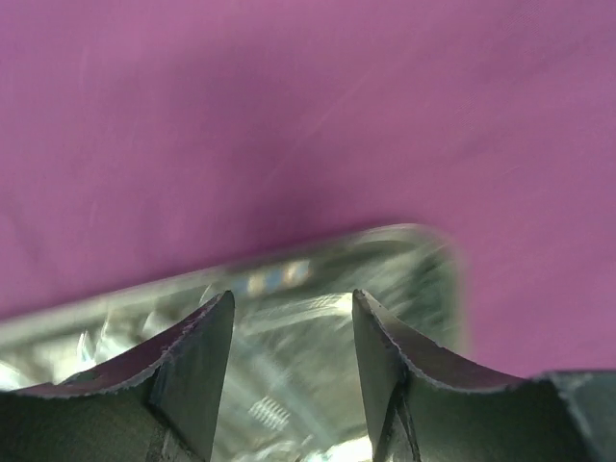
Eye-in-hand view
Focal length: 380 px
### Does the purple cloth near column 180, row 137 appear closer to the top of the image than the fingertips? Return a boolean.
True

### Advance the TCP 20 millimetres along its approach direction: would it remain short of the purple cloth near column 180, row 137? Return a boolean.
True

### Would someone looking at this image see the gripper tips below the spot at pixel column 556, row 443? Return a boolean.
False

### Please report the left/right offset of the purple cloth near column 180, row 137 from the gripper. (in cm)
Left 4.0 centimetres

